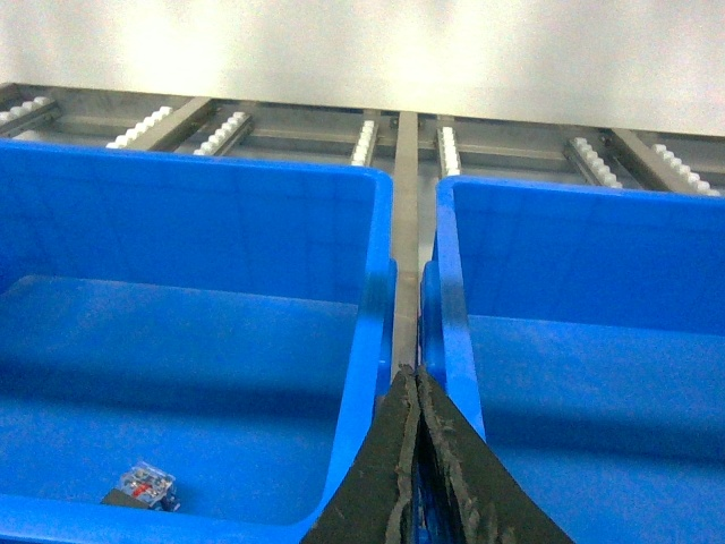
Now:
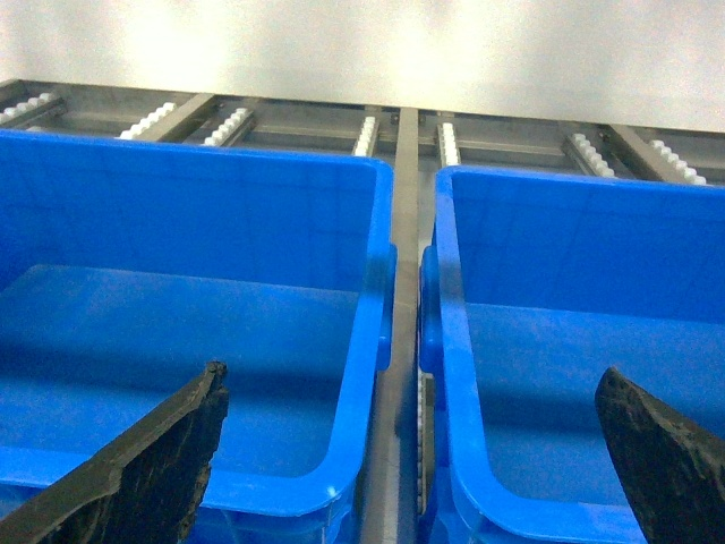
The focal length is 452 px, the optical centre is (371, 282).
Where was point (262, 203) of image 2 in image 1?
[257, 214]
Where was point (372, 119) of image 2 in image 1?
[370, 123]
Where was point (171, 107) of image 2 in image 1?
[167, 111]
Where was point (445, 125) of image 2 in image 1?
[445, 129]
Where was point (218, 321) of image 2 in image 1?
[212, 334]
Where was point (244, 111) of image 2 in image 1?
[241, 115]
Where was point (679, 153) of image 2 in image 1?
[682, 158]
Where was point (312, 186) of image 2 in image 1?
[308, 196]
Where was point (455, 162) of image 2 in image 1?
[456, 168]
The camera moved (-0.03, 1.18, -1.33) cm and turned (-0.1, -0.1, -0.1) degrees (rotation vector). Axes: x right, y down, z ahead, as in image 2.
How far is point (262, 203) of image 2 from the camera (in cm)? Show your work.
Same point in image 1: (257, 214)
Lens distortion: small
Without the rotation = (257, 214) rotated by (0.1, 0.1, 0.1) degrees = (258, 213)
Disparity in y = 213 - 203 = 10 px
Pixels from centre = 213 - 282 = -69 px
Depth = (focal length * move down - pixels from centre * move ahead) / disparity = (452 * 1.18 - (-69) * (-1.33)) / 10 = (533.36 - 91.77) / 10 = 441.59 / 10 = 44.2 cm
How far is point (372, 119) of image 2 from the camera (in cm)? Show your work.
Same point in image 1: (370, 123)
Lens distortion: small
Without the rotation = (370, 123) rotated by (0.1, 0.1, 0.1) degrees = (371, 122)
Disparity in y = 122 - 119 = 3 px, too small to triangulate
Depth: about 101.6 cm
